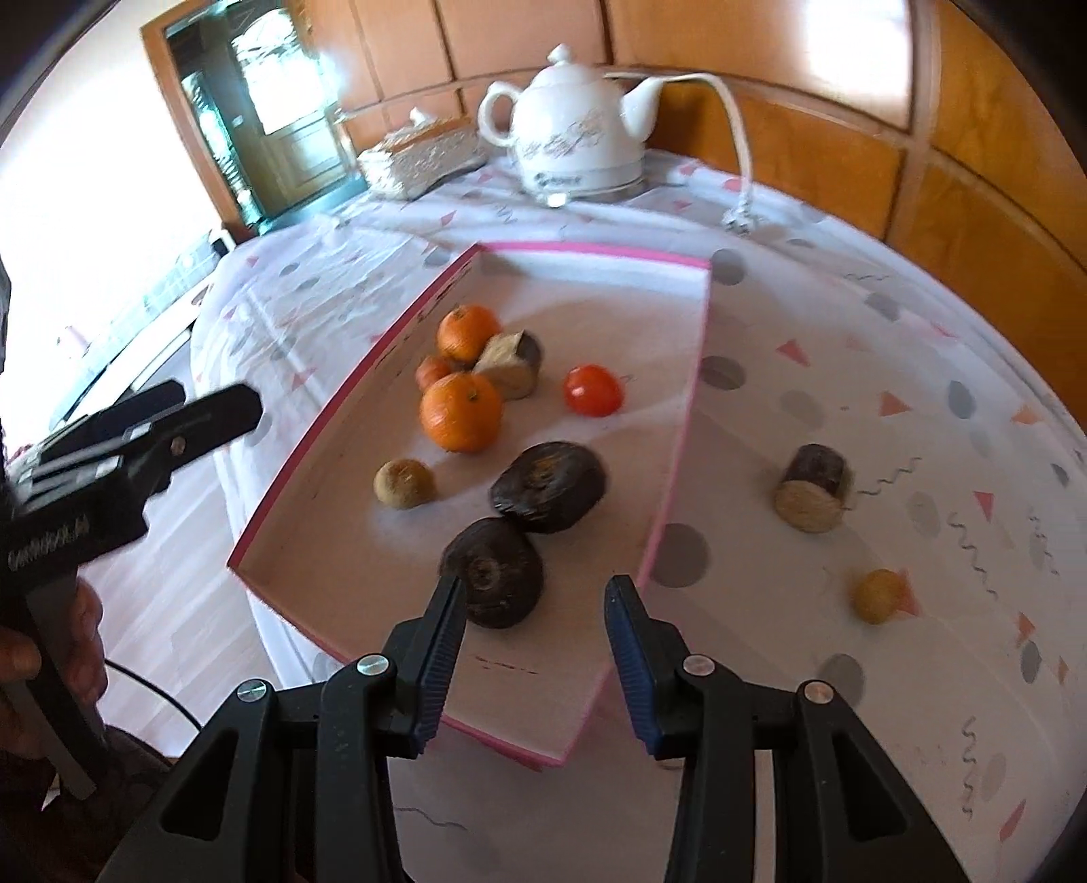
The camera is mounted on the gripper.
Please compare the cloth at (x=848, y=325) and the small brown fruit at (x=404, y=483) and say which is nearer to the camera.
The small brown fruit
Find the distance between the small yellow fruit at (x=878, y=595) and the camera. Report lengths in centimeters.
13.3 cm
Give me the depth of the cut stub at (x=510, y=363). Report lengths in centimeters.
21.3 cm
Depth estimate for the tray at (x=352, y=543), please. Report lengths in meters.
0.201 m
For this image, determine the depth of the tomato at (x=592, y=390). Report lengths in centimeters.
20.3 cm
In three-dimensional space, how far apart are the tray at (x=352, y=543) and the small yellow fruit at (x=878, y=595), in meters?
0.258 m
